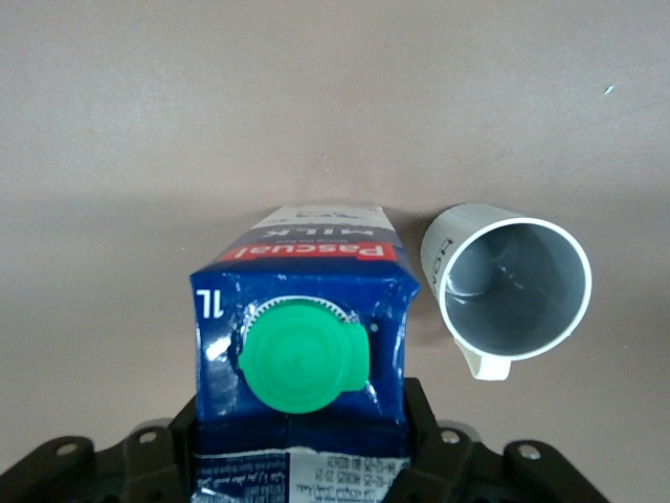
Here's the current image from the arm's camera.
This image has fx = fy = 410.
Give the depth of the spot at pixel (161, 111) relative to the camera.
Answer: 299 mm.
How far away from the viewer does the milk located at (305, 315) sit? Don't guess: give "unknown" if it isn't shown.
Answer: 107 mm.
